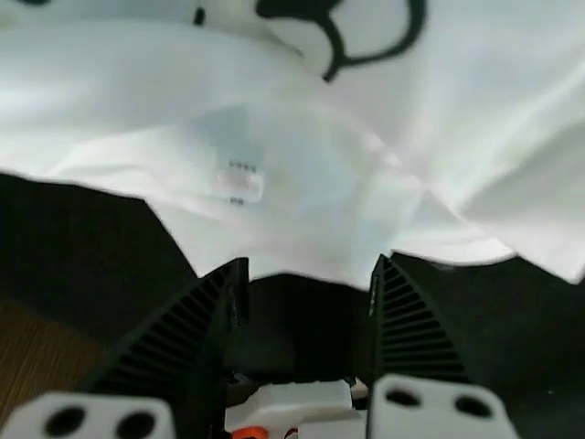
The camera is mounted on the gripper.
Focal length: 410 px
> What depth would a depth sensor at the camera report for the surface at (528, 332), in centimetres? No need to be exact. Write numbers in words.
Twenty centimetres
